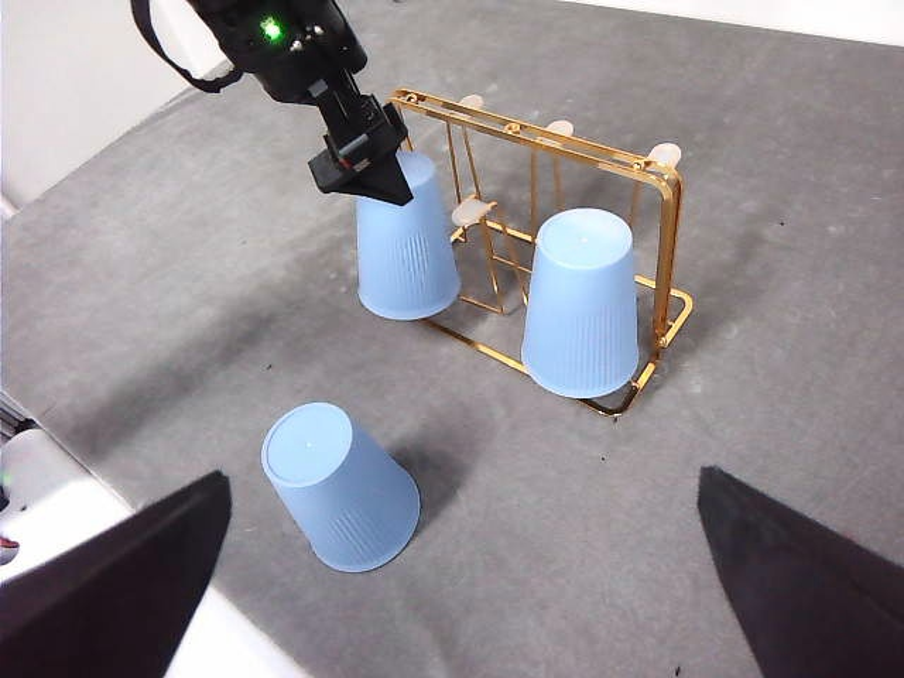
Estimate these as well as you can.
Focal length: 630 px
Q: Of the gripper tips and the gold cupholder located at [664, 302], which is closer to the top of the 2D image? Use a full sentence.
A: The gold cupholder located at [664, 302] is closer to the top edge than the gripper tips.
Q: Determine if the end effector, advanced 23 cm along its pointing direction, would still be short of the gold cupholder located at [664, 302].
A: Yes.
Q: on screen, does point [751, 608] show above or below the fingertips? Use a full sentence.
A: In the 2D image, point [751, 608] is below the fingertips.
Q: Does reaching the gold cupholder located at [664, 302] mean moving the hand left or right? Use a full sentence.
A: The side of the gripper that the gold cupholder located at [664, 302] is on is the right.
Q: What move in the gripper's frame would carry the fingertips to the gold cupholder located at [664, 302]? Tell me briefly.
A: Go 13.6 cm right, 6.2 cm down and 30.6 cm forward.
